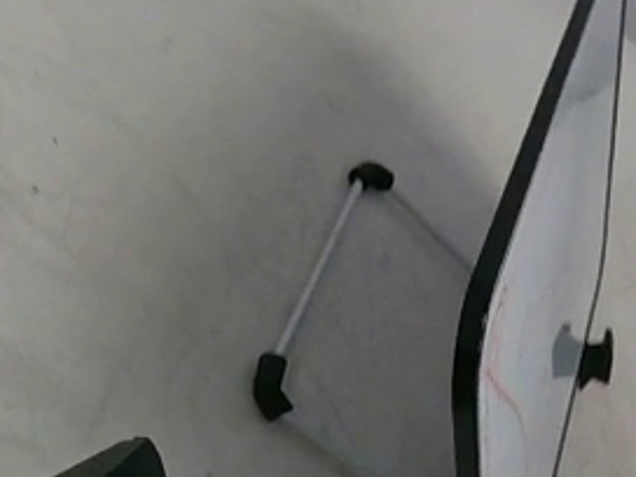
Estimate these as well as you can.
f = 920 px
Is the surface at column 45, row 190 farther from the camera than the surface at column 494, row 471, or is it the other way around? The surface at column 45, row 190
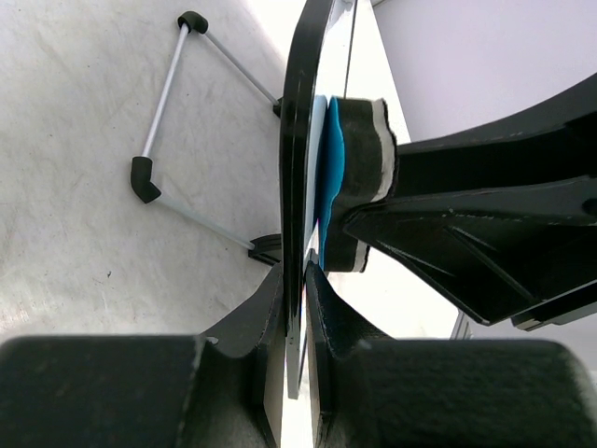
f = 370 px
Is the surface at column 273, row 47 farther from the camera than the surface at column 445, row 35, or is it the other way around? The surface at column 445, row 35
